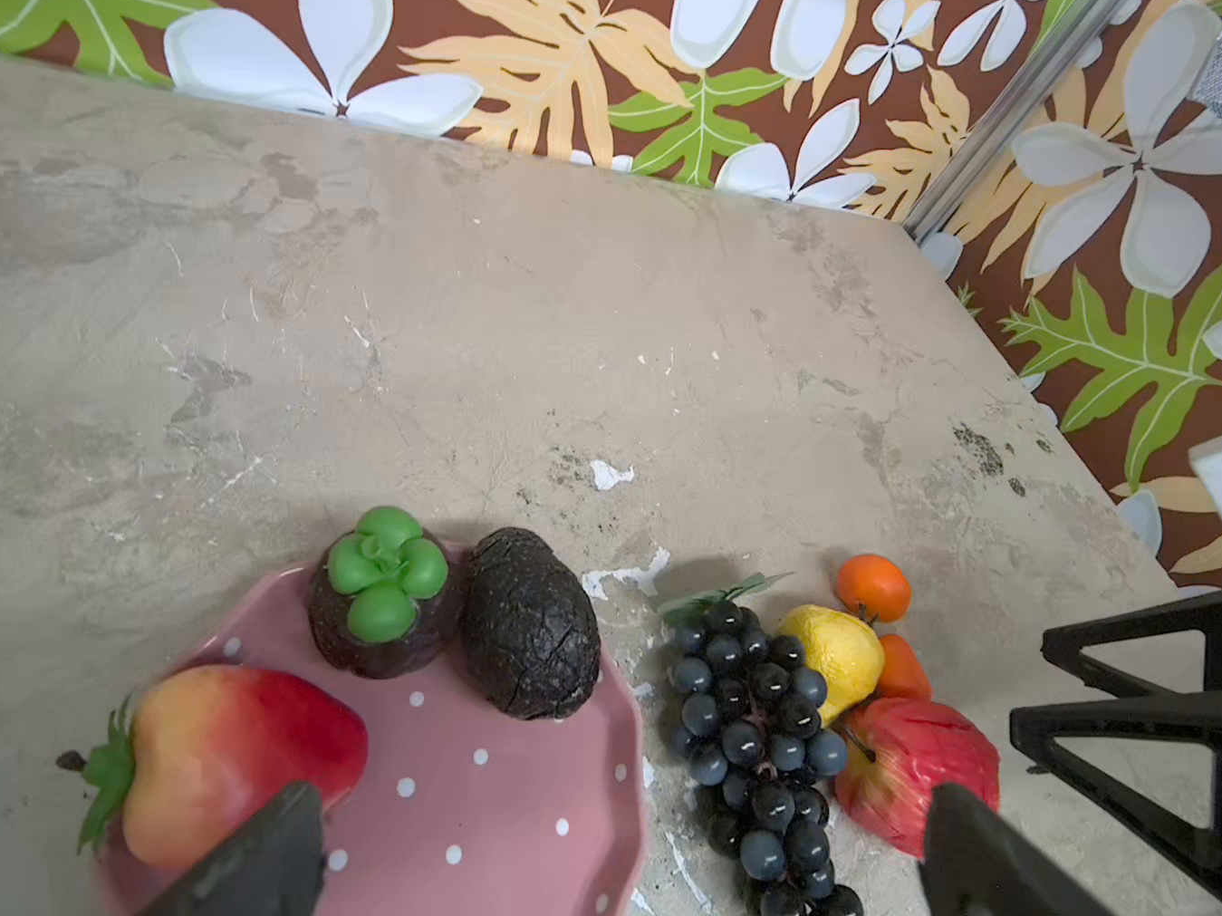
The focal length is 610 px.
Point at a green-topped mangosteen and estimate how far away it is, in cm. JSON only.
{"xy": [383, 608], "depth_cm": 22.3}
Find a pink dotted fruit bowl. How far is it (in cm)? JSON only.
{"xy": [472, 841], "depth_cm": 24.4}
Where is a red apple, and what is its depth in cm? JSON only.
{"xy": [239, 755], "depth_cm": 18.9}
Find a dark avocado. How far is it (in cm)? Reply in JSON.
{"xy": [530, 635], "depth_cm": 24.2}
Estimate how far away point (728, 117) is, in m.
0.633
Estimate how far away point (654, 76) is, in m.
0.574
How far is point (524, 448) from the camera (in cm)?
37.1
